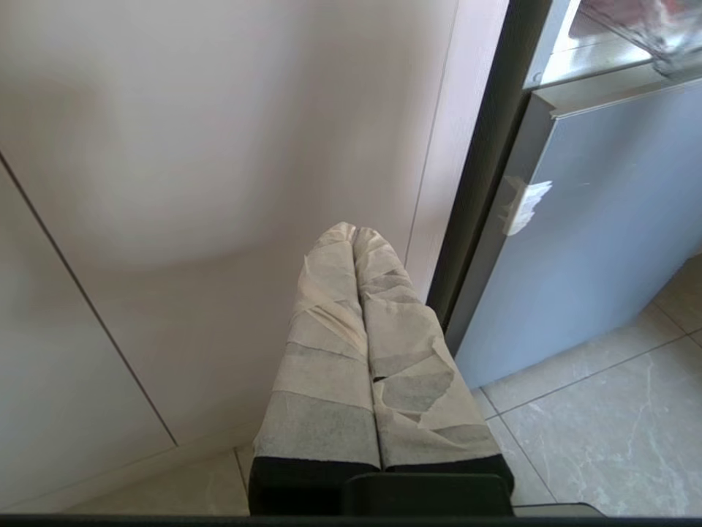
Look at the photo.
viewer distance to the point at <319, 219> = 61.7 cm
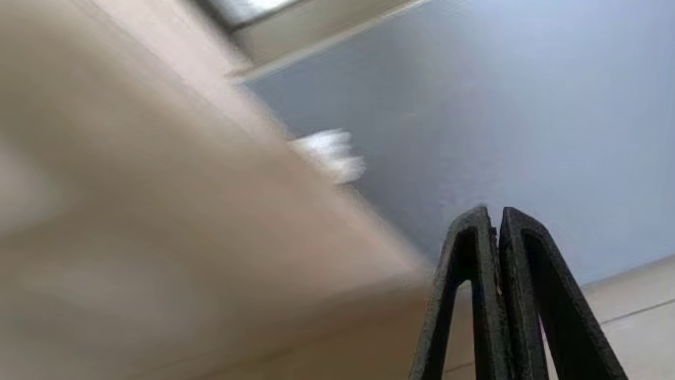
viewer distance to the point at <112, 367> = 130.5 cm
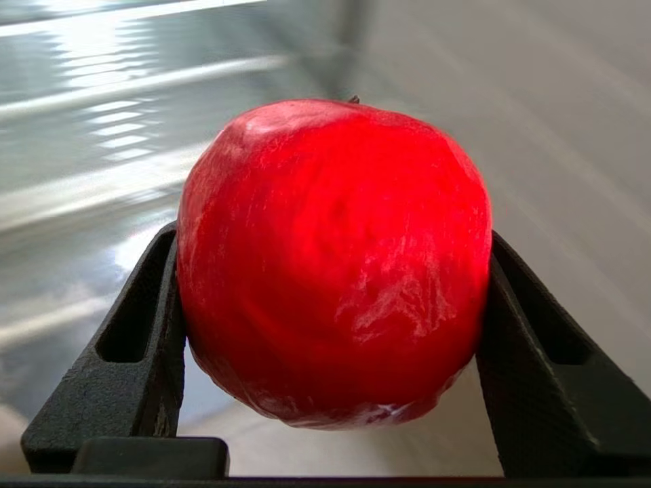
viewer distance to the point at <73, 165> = 50.6 cm
